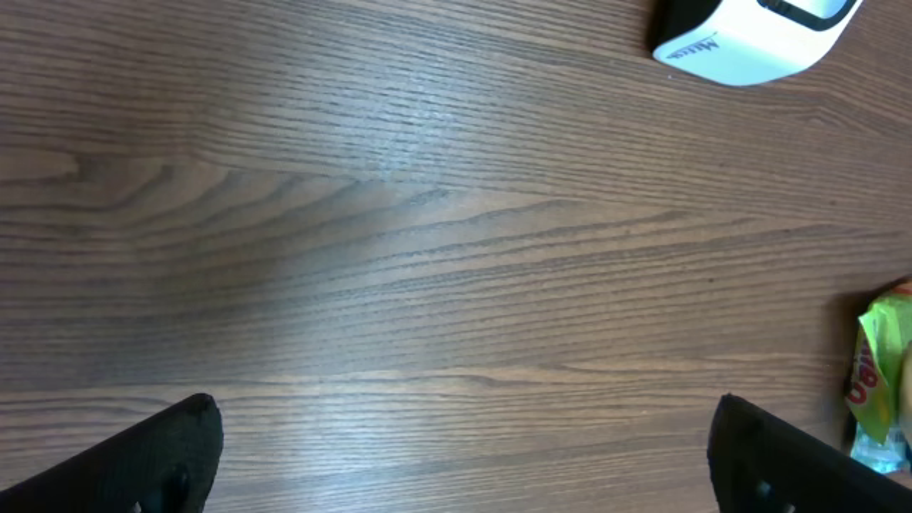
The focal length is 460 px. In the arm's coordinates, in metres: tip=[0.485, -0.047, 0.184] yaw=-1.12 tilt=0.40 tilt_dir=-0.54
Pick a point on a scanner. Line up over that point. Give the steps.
Scanner: pixel (754, 34)
Going straight down, the gripper lands at: (348, 240)
Offset right in the picture ≈ 0.217 m
Offset up in the picture ≈ 0.117 m
Picture right, in the arm's axes = (cos(yaw), sin(yaw)) = (cos(-1.12), sin(-1.12)) = (0.436, -0.900)
Picture up, in the arm's axes = (-sin(yaw), cos(yaw)) = (0.900, 0.436)
Move = offset right × picture right + offset up × picture up = 0.217 × (0.436, -0.900) + 0.117 × (0.900, 0.436) = (0.200, -0.144) m
Goal = tip + move = (0.485, -0.047) + (0.200, -0.144) = (0.685, -0.191) m
Distance to move = √(0.200² + (-0.144)²) = 0.246 m
Lined up to begin with (within 0.02 m)? 0.246 ≥ 0.02, so no
